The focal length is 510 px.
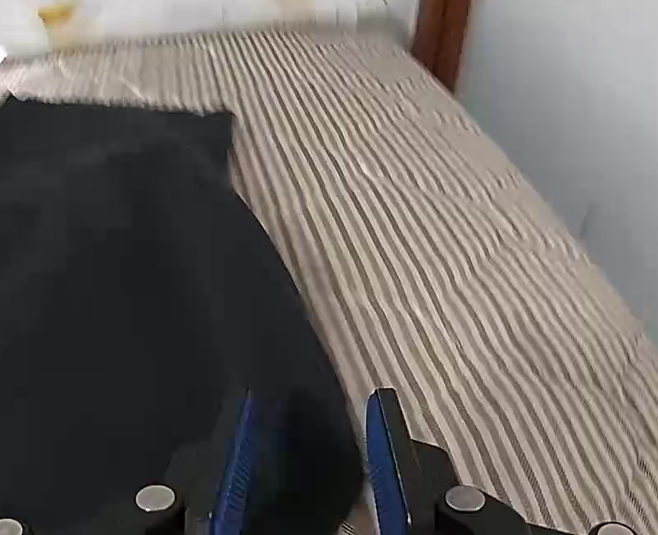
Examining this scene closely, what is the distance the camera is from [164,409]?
18.1 cm

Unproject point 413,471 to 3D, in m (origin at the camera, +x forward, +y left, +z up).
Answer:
(0.087, -0.016, -0.037)

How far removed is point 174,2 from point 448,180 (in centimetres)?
35.7

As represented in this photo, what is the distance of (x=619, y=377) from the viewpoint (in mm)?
227

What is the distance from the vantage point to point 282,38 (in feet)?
1.608

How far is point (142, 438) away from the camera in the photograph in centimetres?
17.2

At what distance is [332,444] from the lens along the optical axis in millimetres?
177

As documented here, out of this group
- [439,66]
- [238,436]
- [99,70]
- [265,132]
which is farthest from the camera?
[439,66]

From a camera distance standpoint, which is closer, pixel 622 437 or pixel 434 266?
pixel 622 437

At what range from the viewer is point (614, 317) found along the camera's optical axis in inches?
10.07

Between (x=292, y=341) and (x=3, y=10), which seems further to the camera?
(x=3, y=10)

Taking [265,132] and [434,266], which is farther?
[265,132]

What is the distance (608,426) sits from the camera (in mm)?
208

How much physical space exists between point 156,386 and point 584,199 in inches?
17.33

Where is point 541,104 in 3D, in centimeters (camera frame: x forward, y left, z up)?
(49.2, -22.7, 17.3)

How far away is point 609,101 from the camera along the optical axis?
0.402m

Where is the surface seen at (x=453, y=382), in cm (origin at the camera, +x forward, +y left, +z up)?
(22.3, -5.6, -5.2)

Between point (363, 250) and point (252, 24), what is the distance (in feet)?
1.131

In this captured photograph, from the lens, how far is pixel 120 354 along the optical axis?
0.629ft

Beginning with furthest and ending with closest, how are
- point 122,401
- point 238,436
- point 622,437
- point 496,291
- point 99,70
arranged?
point 99,70 → point 496,291 → point 622,437 → point 122,401 → point 238,436

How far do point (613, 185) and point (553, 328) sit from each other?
9.96 inches

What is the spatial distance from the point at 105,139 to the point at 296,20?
288mm

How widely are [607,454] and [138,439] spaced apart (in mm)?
202
